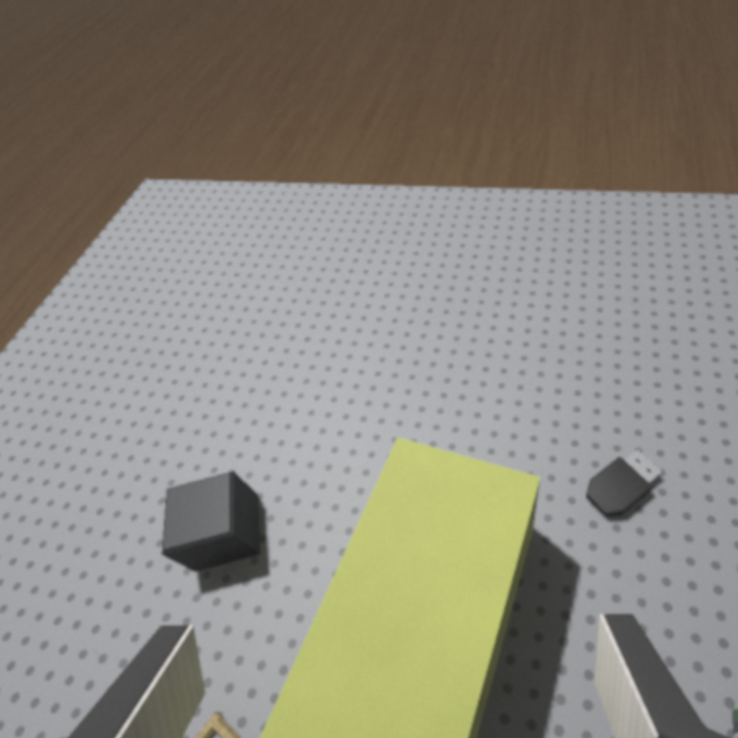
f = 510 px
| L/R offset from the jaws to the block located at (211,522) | Left: 3.3 inches |
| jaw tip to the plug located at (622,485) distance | 5.5 inches |
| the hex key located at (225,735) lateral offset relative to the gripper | Left: 2.7 inches |
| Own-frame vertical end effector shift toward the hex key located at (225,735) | Down |
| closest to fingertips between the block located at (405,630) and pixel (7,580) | The block located at (405,630) |
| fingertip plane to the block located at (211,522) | 3.7 inches |
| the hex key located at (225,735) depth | 7.3 inches |
